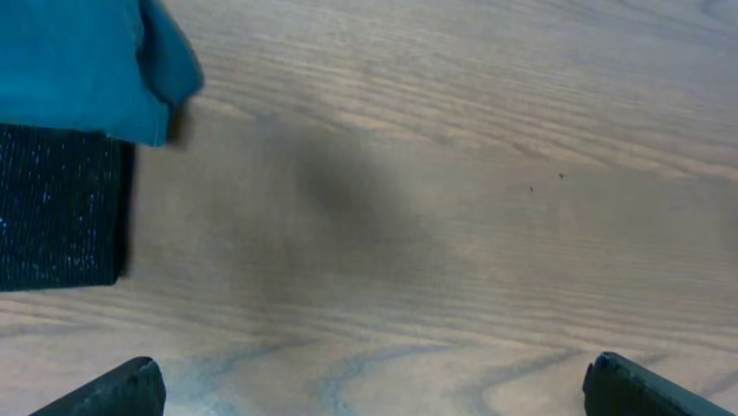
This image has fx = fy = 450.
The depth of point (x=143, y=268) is 32.6 cm.
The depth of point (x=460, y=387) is 33.4 cm.
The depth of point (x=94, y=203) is 31.1 cm.
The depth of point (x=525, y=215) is 40.3 cm.
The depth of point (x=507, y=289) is 37.2 cm.
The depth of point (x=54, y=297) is 30.8 cm.
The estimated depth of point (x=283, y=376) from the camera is 31.5 cm.
